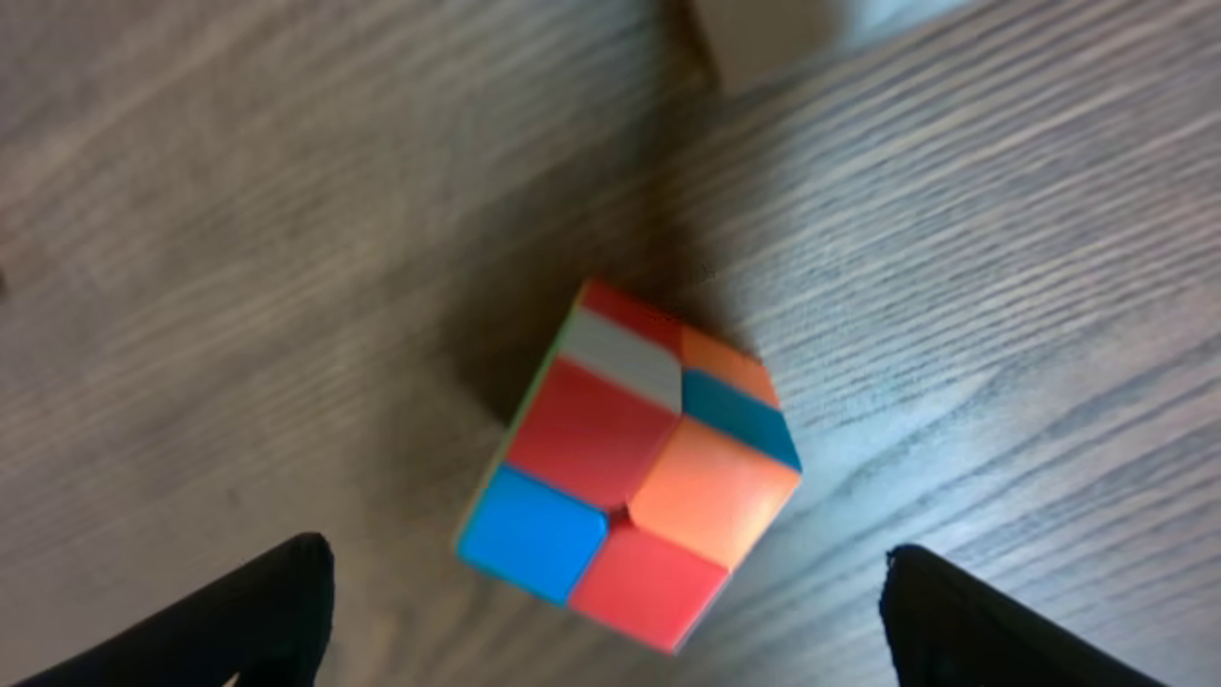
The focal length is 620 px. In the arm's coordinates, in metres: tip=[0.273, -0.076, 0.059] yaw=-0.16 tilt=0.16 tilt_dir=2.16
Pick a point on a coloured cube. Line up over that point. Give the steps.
Coloured cube: pixel (634, 495)
Going straight down, the gripper lands at: (619, 497)
Offset right in the image ≈ 0.003 m
Offset up in the image ≈ 0.000 m
Image right, in the arm's axes = (cos(yaw), sin(yaw)) = (cos(-0.16), sin(-0.16)) = (0.987, -0.159)
Image up, in the arm's axes = (-sin(yaw), cos(yaw)) = (0.159, 0.987)
Move = offset right · image right + offset up · image up = 0.003 · (0.987, -0.159) + 0.000 · (0.159, 0.987) = (0.003, 0.000) m
New position = tip + move = (0.273, -0.076) + (0.003, 0.000) = (0.276, -0.076) m
Distance to move = √(0.003² + 0.000²) = 0.003 m
Lined up before moving (within 0.02 m)? 0.003 < 0.02, so yes
